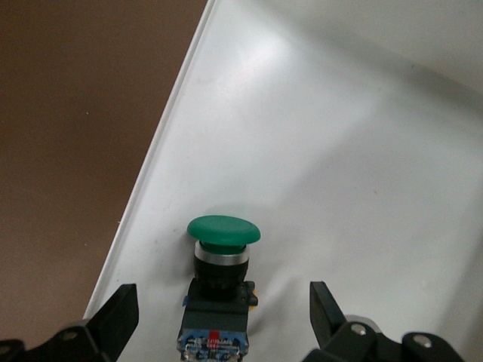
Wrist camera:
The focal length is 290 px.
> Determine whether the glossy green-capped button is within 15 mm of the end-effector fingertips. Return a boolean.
False
